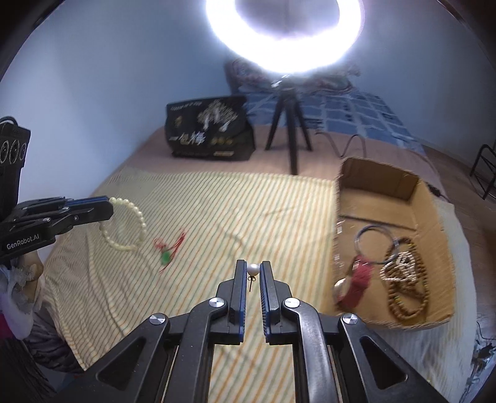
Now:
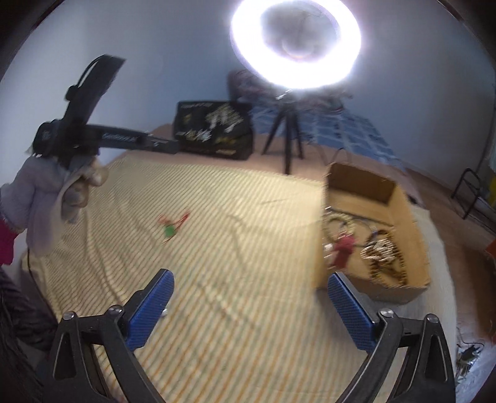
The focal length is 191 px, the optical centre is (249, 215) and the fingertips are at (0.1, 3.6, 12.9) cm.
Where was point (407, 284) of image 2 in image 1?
[429, 307]
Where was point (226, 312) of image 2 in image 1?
[225, 349]
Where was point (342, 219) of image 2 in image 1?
[358, 229]
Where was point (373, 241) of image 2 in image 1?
[393, 254]
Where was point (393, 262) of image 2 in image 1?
[416, 282]
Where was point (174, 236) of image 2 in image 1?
[170, 264]
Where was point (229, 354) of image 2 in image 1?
[228, 391]
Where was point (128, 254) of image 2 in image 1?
[128, 284]
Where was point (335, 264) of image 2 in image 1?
[350, 291]
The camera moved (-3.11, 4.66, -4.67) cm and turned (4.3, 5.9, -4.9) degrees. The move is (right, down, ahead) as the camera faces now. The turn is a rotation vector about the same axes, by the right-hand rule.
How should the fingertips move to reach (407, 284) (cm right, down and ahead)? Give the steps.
In image 1: (429, 307)
Lens distortion: too large to triangulate
Estimated depth: about 20.6 cm
Right of the camera: about 24.5 cm
Down from the camera: about 10.8 cm
Offset = (right, down, depth) - fingertips = (24.5, 10.8, 20.6) - (0.1, 3.6, 12.9) = (24.4, 7.2, 7.7) cm
Between the fingers? no
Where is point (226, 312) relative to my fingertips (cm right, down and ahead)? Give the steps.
In image 1: (225, 349)
Lens distortion: too large to triangulate
Estimated depth: about 21.0 cm
Right of the camera: about -2.8 cm
Down from the camera: about 11.8 cm
Offset = (right, down, depth) - fingertips = (-2.8, 11.8, 21.0) - (0.1, 3.6, 12.9) = (-2.9, 8.2, 8.1) cm
Between the fingers? no
